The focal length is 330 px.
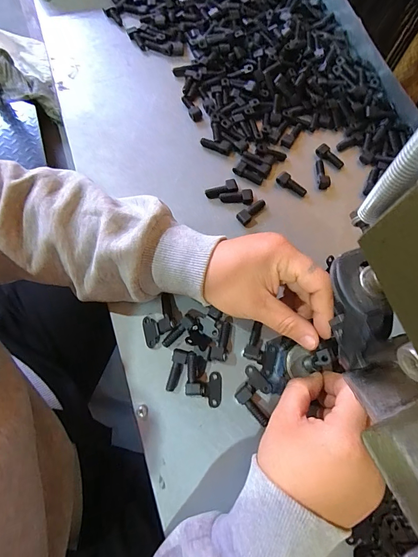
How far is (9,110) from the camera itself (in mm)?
1292

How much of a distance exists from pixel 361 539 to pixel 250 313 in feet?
0.661

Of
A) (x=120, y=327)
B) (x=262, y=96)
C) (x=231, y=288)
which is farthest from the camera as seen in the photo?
(x=262, y=96)

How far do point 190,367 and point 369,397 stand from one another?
6.34 inches

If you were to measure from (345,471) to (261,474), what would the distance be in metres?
0.053

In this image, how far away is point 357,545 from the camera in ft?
0.866

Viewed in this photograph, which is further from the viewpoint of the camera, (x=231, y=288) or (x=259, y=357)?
(x=259, y=357)

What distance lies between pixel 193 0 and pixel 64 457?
1.869 ft

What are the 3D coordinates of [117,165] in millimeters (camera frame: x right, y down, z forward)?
(-101, -128, 375)

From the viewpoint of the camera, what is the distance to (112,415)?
594 millimetres

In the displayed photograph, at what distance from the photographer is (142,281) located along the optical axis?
27.2cm

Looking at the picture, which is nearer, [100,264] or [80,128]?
[100,264]

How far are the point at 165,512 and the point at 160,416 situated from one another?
2.68 inches

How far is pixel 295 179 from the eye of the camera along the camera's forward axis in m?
0.363

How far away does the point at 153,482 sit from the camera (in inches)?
11.07

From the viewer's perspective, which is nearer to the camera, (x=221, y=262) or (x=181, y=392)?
(x=221, y=262)

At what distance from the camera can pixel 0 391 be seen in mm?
282

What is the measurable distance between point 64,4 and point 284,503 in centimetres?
65.0

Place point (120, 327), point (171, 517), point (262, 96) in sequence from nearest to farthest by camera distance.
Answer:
point (171, 517)
point (120, 327)
point (262, 96)

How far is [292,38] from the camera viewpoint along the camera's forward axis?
1.314 feet

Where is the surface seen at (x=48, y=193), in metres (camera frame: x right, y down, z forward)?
(-0.128, -0.070, 0.276)

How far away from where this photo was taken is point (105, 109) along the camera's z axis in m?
0.402

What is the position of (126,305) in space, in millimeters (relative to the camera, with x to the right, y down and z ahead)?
(-76, 24, 323)
